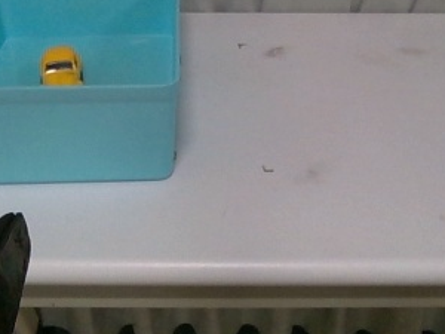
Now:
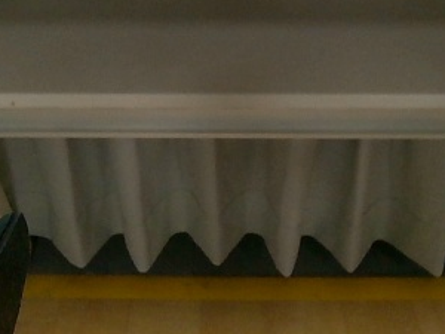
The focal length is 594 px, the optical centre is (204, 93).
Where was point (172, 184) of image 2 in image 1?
hidden
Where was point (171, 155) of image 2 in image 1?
hidden
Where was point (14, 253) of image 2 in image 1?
on the gripper
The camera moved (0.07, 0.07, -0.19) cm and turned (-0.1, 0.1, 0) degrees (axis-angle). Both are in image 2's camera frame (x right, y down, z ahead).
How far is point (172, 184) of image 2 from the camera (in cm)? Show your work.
Match in image 1: hidden, so can't triangulate
Estimated depth ≈ 88.7 cm
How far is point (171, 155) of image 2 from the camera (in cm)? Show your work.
Match in image 1: hidden, so can't triangulate
Estimated depth ≈ 86.1 cm
